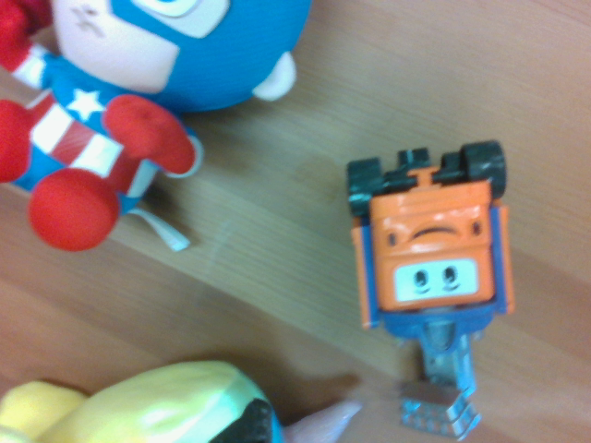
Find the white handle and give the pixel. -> Not in this picture.
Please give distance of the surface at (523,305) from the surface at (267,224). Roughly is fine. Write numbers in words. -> Five inches.
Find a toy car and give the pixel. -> (429,245)
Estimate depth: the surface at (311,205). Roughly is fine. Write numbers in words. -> Ten inches.
